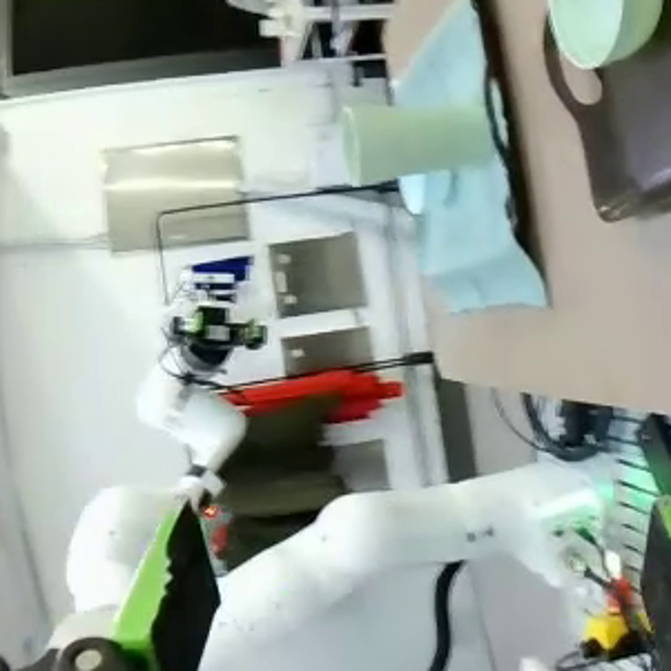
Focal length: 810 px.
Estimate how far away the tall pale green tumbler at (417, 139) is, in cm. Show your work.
True span ≈ 7.2 cm
Endpoints: (414, 107), (421, 173)
Span in the image = sqrt((421 - 414)^2 + (173 - 107)^2) = 66 px
Distance = focal length * true span / span in the image = 810 * 7.2 / 66 = 88.4 cm
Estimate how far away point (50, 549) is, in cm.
403.3
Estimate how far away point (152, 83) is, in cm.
423.8
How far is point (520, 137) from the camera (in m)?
0.822
